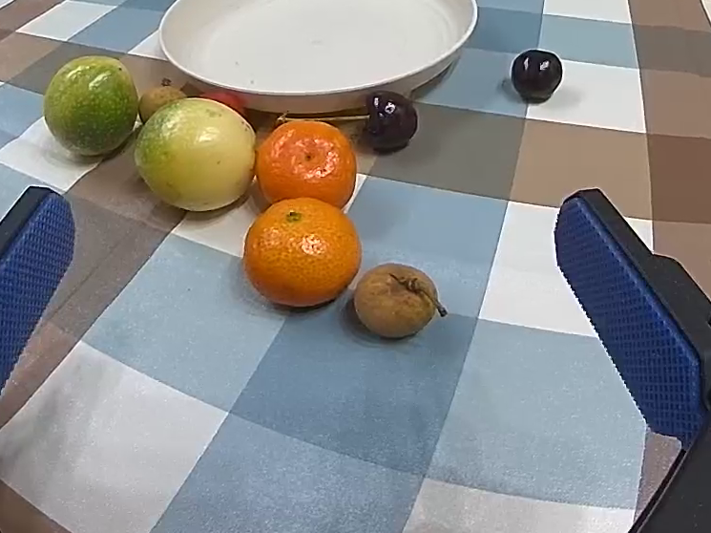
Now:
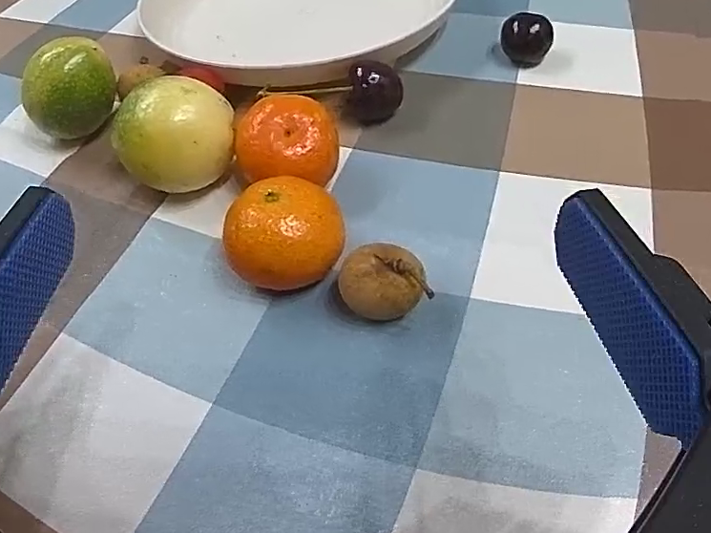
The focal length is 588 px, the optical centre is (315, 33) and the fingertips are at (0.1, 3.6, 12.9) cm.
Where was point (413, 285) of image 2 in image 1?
[426, 303]
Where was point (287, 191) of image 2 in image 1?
[308, 212]
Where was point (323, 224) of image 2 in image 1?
[341, 245]
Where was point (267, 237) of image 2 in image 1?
[288, 255]
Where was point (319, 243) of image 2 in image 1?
[337, 262]
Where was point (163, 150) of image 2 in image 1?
[186, 169]
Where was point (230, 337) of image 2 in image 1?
[247, 350]
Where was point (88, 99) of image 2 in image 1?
[111, 118]
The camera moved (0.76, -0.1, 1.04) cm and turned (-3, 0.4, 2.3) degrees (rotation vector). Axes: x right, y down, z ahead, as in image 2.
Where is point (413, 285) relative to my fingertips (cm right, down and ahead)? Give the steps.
Same point in image 1: (426, 303)
Lens distortion: too large to triangulate
Depth ~ 17.1 cm
Right of the camera ~ 3.1 cm
Down from the camera ~ 7.9 cm
From the fingertips = (right, down, depth) - fingertips = (3.1, 7.9, 17.1) - (0.1, 3.6, 12.9) = (3.0, 4.3, 4.2) cm
Between the fingers? no
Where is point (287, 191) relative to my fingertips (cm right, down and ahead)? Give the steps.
Same point in image 1: (308, 212)
Lens distortion: small
Corrected for the turn = (308, 212) rotated by (3, -0.4, -2.3) degrees = (310, 179)
Shift in x = 310 - 287 = 23 px
Pixels from centre = 310 - 315 = -5 px
Depth = (focal length * move right - pixels from centre * move ahead) / shift = (588 * 0.76 - (-5) * 1.04) / 23 = (446.88 - (-5.2)) / 23 = 452.08 / 23 = 19.7 cm
Right of the camera = (x - centre x) * depth / focal length = (287 - 315) * 19.7 / 588 = -0.9 cm
Down from the camera = (y - centre y) * depth / focal length = (191 - 33) * 19.7 / 588 = 5.3 cm
From the fingertips = (right, down, depth) - fingertips = (-0.9, 5.3, 19.7) - (0.1, 3.6, 12.9) = (-1.0, 1.7, 6.8) cm
Between the fingers? no
